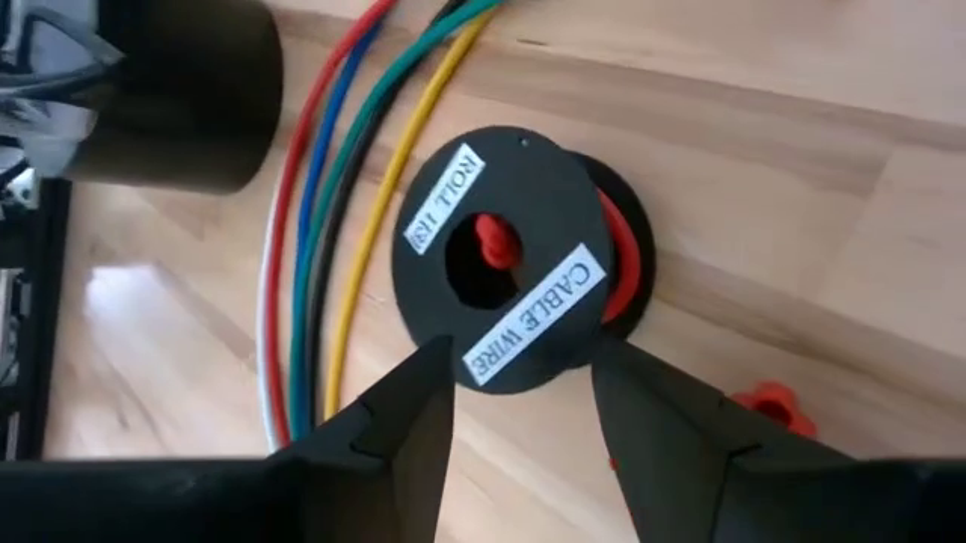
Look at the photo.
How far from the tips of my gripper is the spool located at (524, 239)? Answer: That's about 2.6 cm.
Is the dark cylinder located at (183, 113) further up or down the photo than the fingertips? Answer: The dark cylinder located at (183, 113) is further up in the photo.
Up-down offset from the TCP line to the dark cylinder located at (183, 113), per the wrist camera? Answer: 4.5 cm up in the wrist view.
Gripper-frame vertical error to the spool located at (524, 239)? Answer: It's 2.1 cm up.
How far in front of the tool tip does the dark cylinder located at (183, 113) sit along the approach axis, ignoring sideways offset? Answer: Close to 10.7 cm.
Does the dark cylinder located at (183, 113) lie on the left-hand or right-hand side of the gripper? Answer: For the dark cylinder located at (183, 113), it's left.
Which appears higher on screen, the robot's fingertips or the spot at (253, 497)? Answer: The robot's fingertips are higher in the frame.
